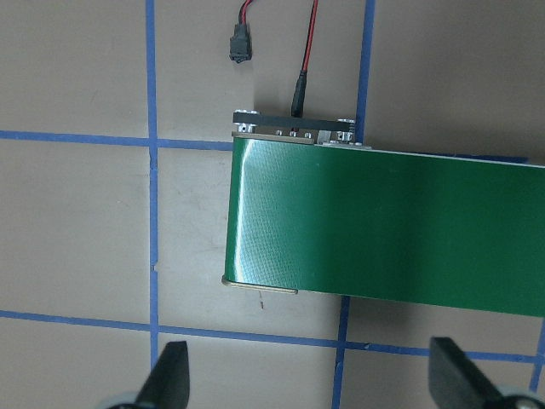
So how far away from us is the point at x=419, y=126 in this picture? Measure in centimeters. Approx. 44.3 centimeters.
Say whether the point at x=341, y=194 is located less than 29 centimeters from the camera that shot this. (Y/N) N.
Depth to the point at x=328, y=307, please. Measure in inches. Approx. 19.3 inches.
